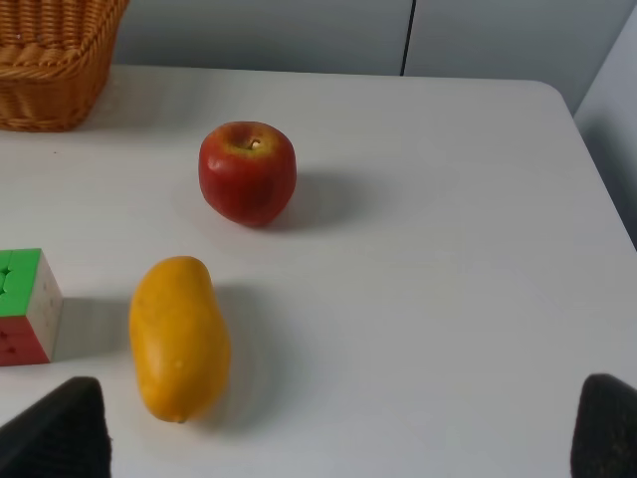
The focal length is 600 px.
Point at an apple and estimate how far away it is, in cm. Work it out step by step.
Pixel: (247, 170)
Edge pixels: (247, 121), (247, 225)
Span in pixels = 225 − 121 = 104 px
True span ≈ 8.1 cm
Depth = focal length × true span ÷ span in pixels = 600 × 8.1 ÷ 104 = 46.7 cm
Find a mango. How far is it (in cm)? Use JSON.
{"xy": [179, 337], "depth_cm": 35.5}
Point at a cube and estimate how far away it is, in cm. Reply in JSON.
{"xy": [24, 305], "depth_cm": 36.7}
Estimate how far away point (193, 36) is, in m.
0.728
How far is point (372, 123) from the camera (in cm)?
61.8
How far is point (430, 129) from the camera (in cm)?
61.8
